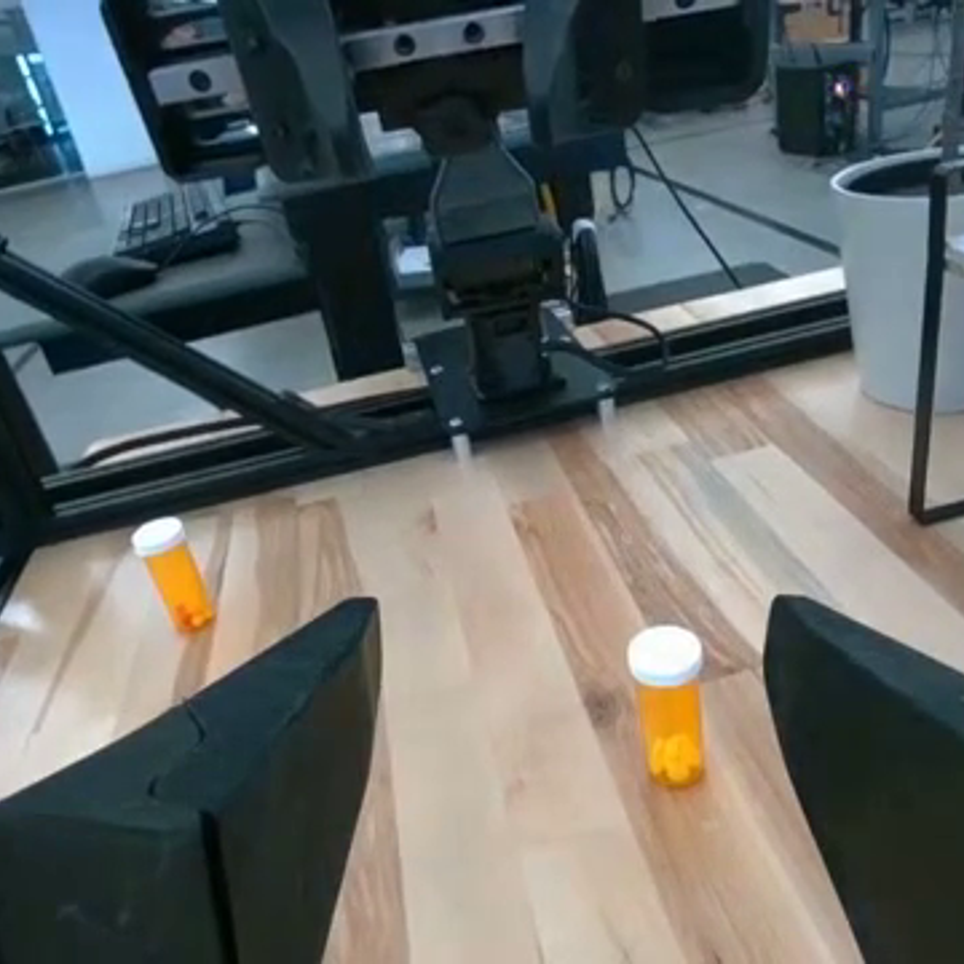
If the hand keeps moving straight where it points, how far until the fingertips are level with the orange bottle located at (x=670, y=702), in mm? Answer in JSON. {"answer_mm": 170}
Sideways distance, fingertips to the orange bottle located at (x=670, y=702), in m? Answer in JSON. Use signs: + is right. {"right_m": 0.053}
